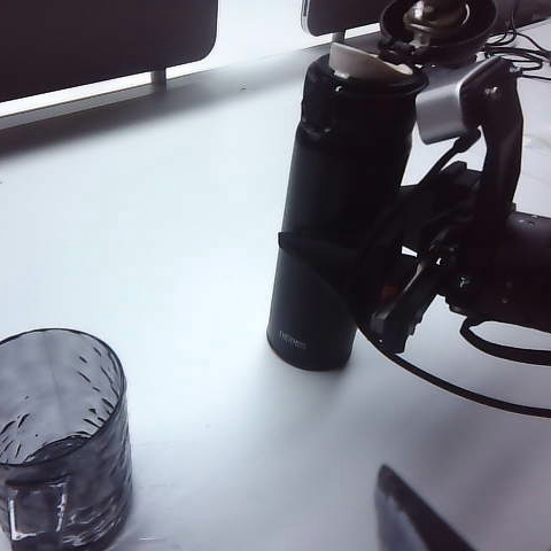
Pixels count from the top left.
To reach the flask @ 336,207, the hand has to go right.
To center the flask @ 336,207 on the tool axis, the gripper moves 73 millimetres right and 28 millimetres down.
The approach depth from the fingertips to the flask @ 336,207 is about 210 millimetres.
